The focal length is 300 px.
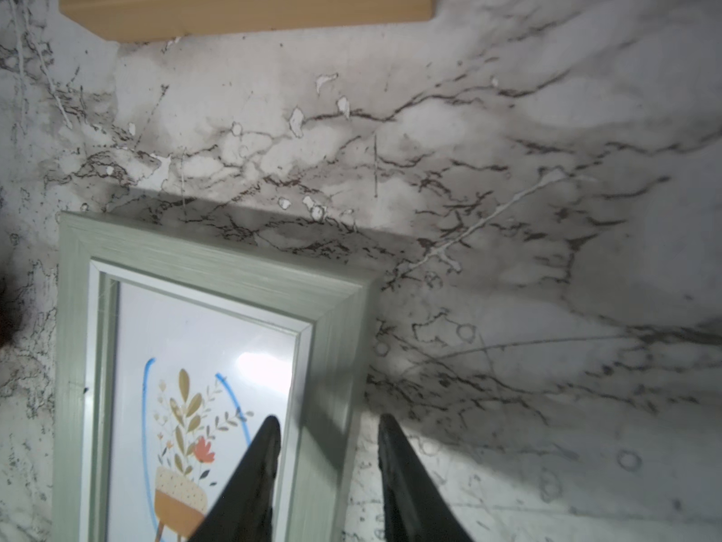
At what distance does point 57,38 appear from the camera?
0.138 metres

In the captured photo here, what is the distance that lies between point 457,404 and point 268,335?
70 millimetres

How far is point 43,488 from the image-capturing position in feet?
0.582

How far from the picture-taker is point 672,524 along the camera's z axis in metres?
0.098

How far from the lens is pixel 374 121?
0.345 feet

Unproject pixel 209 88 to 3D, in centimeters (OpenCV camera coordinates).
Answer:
(-6.4, -7.1, 11.9)

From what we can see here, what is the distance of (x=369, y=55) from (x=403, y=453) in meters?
0.113

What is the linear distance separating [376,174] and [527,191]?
0.047m

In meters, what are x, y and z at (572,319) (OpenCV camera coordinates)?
(0.062, 0.013, 0.098)

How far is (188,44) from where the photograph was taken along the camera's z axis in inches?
4.68

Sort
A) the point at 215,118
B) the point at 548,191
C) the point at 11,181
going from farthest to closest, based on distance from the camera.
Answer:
the point at 11,181 > the point at 215,118 > the point at 548,191

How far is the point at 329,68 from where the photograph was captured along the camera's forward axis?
106mm

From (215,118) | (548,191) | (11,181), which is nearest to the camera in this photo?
(548,191)

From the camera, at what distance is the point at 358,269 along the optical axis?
0.353 ft

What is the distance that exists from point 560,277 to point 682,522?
0.232ft

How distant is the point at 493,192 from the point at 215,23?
0.116 meters

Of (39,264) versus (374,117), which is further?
(39,264)

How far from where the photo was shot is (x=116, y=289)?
0.400ft

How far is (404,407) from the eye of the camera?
11.3 centimetres

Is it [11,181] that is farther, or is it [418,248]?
[11,181]

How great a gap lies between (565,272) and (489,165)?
0.122 ft

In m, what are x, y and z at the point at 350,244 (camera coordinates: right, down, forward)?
(-0.005, -0.009, 0.112)

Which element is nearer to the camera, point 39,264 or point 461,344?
point 461,344
